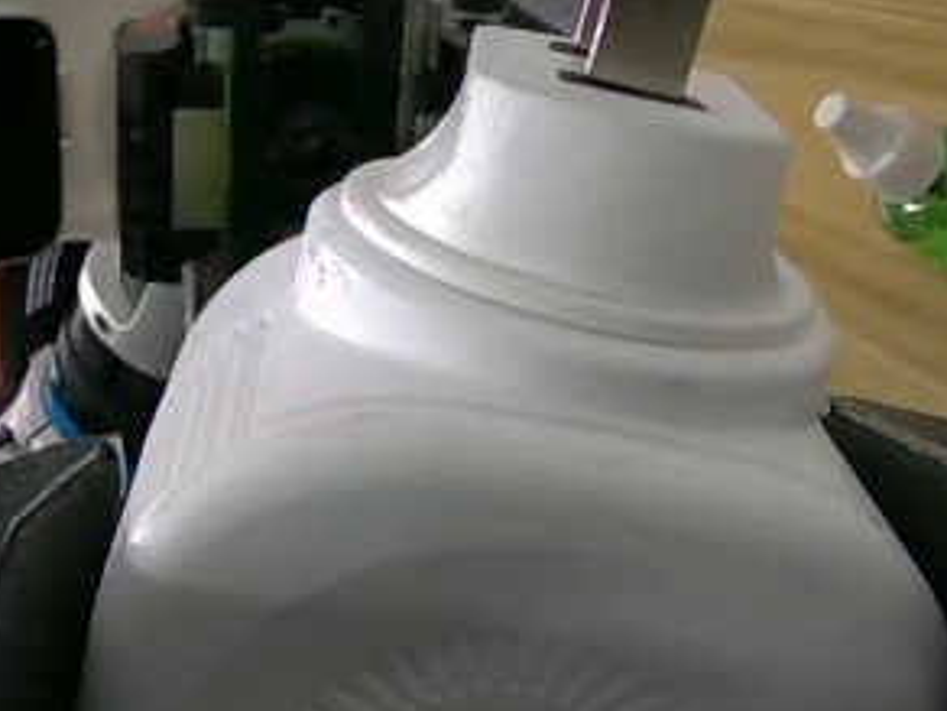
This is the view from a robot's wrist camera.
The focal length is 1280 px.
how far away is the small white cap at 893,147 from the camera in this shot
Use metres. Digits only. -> 0.403
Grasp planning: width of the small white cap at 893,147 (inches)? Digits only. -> 1.0
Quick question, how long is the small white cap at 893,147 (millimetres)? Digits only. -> 43
